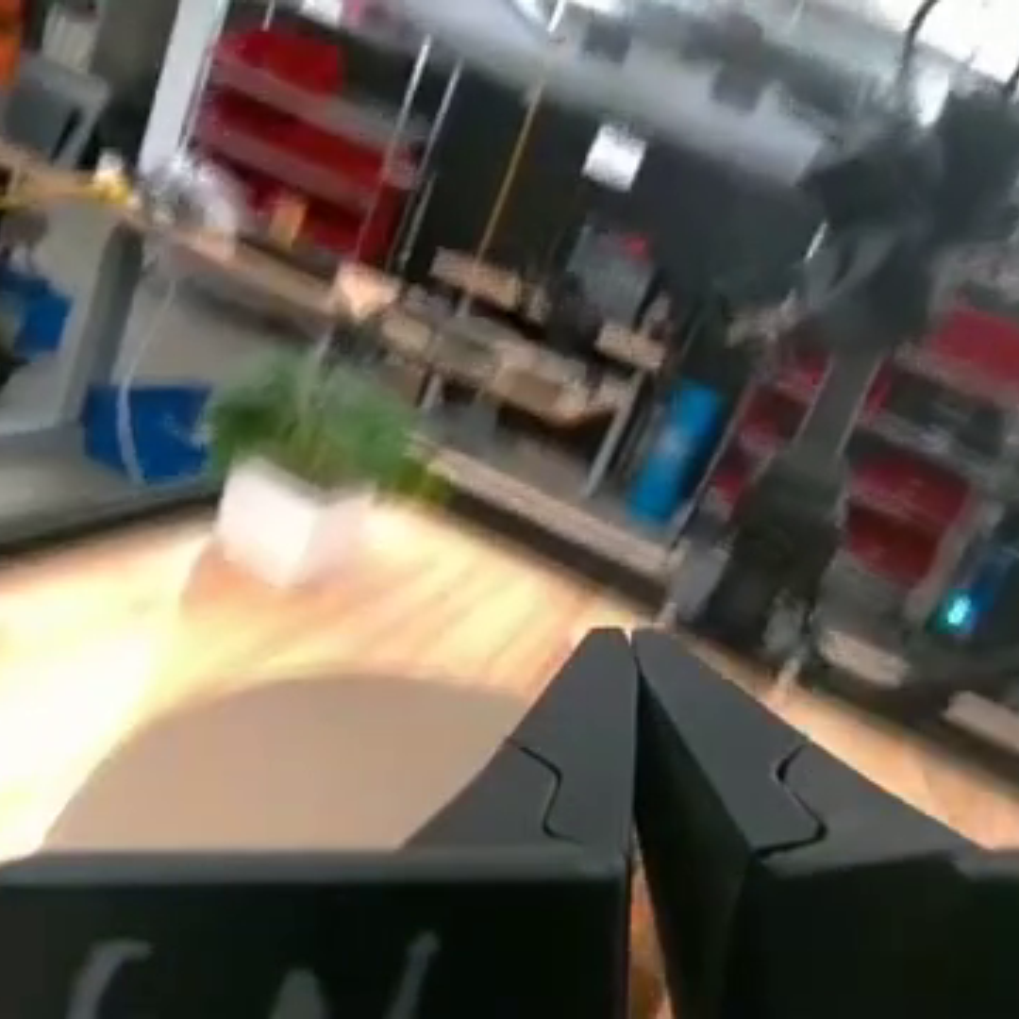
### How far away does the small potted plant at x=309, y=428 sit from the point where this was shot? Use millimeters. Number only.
505

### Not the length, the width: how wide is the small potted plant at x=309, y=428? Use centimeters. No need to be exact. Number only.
13

